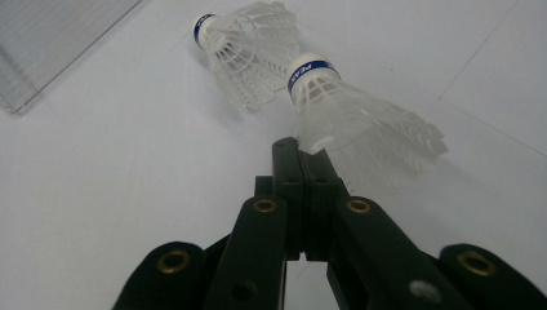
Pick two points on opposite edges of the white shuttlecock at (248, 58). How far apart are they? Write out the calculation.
Real size ≈ 6.4 cm
Opposite edges: (210, 67), (298, 47)
Size in pixels = √((298 - 210)² + (67 - 47)²) = 90 px
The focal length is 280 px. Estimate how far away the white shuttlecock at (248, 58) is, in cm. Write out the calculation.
Distance = focal length × real size / size in pixels = 280 × 6.4 / 90 = 19.9 cm
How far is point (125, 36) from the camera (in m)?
0.234
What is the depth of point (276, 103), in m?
0.187
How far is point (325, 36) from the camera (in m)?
0.198
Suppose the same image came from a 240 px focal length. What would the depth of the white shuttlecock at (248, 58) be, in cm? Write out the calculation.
Distance = focal length × real size / size in pixels = 240 × 6.4 / 90 = 17.1 cm
